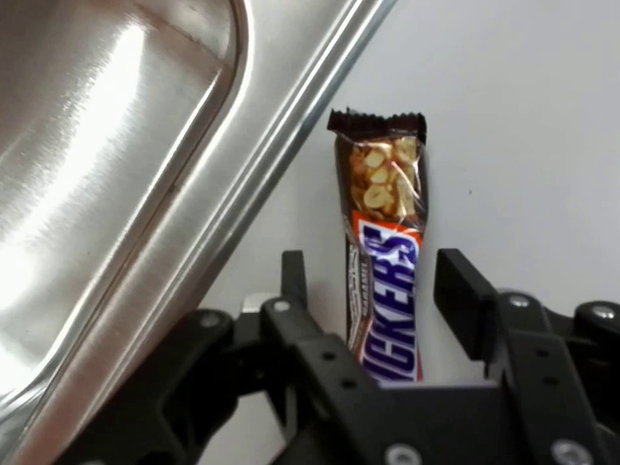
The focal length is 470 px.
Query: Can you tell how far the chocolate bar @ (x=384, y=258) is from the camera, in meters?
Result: 0.161 m.
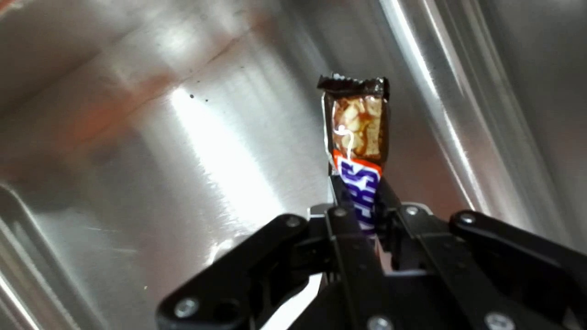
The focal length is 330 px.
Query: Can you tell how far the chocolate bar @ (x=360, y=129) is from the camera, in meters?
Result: 0.145 m.
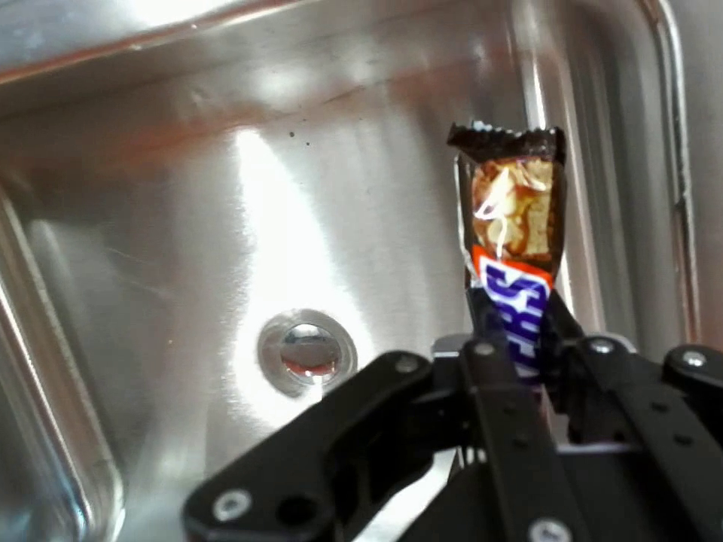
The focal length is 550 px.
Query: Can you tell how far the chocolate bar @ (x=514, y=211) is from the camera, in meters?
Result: 0.145 m.
